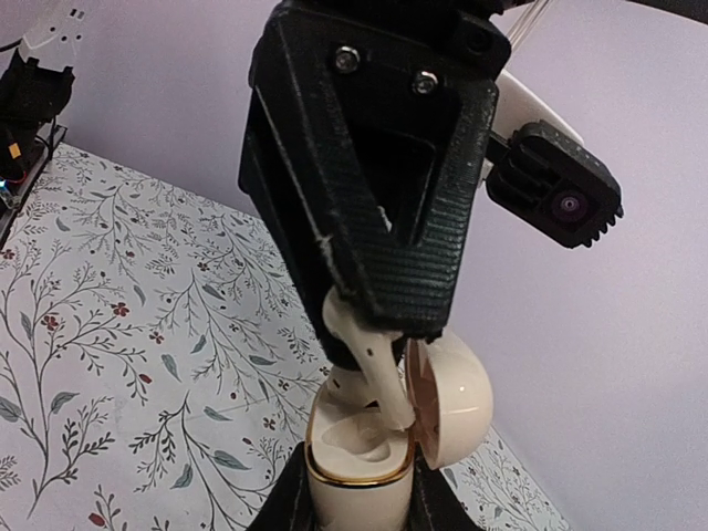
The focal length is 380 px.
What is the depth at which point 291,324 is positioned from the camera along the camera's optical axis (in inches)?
19.35

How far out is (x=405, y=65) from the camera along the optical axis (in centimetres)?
8.5

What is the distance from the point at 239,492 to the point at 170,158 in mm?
597

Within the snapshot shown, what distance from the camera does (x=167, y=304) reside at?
36.3cm

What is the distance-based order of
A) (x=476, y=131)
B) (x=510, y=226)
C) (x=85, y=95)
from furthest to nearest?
(x=510, y=226) → (x=85, y=95) → (x=476, y=131)

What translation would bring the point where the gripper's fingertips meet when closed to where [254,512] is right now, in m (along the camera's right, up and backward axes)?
(-0.075, -0.132, -0.137)

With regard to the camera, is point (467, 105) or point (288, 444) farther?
point (288, 444)

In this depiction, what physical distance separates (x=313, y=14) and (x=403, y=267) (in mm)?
66

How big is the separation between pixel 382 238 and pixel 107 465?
0.817ft

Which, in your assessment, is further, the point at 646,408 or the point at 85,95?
the point at 85,95

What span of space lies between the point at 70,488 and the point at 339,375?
0.21 metres

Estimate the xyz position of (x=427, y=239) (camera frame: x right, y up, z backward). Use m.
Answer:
(0.013, 0.004, -0.068)

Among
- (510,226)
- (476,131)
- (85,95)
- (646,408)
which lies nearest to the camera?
(476,131)

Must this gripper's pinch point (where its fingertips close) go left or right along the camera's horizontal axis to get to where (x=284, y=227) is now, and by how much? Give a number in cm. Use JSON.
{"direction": "left", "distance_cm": 1.7}

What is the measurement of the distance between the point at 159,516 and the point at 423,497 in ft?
0.70

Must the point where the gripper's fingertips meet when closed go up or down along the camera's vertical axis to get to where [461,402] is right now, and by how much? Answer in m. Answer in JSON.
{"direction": "up", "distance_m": 0.025}

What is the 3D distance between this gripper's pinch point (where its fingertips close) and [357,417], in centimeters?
2.3

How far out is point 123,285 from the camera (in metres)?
0.34

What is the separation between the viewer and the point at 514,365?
62.3cm

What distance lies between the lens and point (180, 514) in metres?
0.19

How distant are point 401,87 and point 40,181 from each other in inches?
19.40

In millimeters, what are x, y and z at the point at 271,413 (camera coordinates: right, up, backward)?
(-79, -142, -334)

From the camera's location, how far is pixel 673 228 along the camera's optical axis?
480 mm

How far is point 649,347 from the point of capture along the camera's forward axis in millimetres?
466

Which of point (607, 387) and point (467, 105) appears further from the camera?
point (607, 387)

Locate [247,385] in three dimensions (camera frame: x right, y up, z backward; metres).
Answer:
(-0.105, -0.119, -0.344)

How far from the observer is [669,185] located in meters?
0.49
